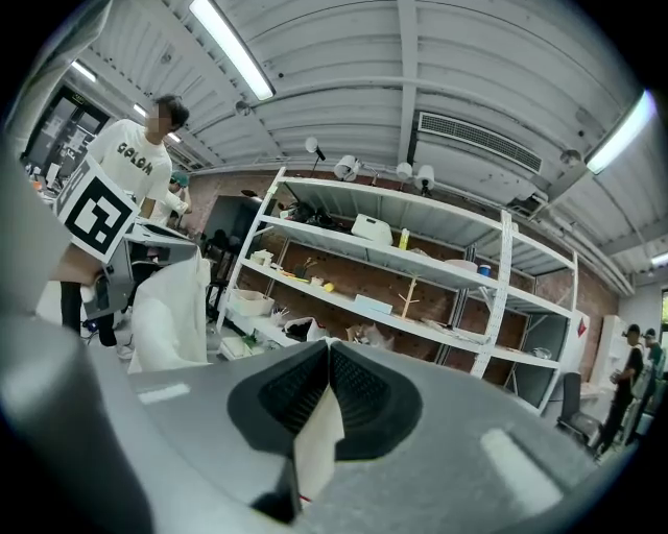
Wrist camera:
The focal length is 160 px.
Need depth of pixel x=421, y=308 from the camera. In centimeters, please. 140.8 cm from the camera.
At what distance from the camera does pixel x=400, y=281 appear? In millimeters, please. 1507 mm.
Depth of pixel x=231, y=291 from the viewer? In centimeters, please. I'd say 118.3 cm.
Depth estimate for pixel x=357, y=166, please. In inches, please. Somewhere near 45.3 in.
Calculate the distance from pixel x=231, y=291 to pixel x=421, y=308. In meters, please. My estimate is 1.756 m.
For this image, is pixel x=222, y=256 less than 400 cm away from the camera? yes
